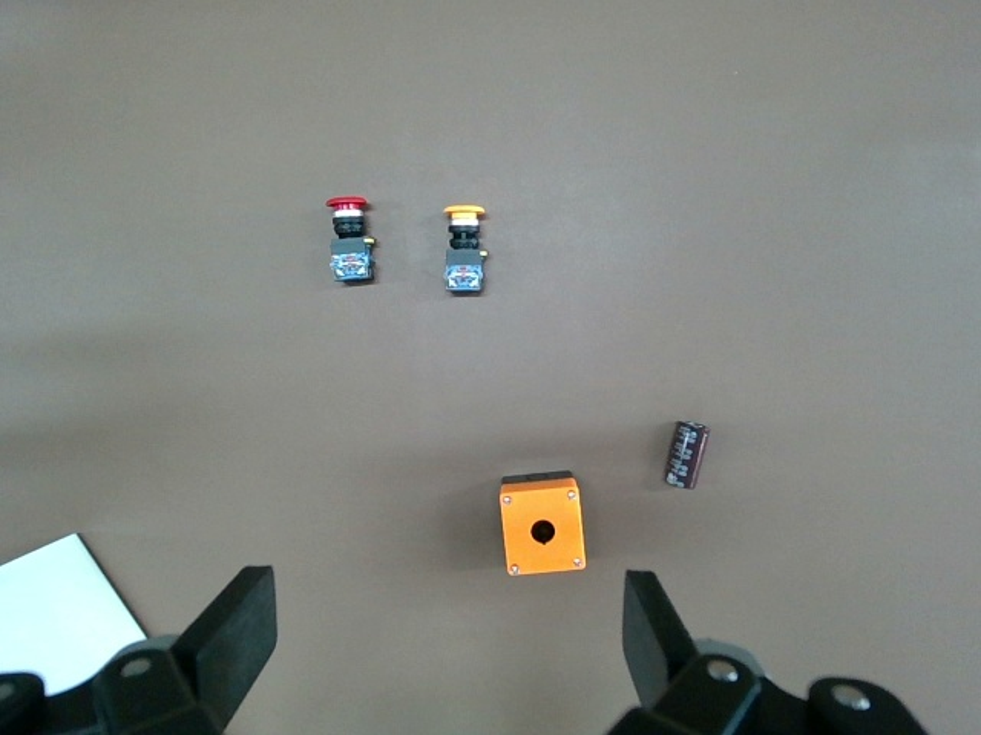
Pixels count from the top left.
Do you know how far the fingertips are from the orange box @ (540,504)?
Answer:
383 millimetres.
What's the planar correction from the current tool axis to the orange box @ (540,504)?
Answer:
56 millimetres right, 105 millimetres down.
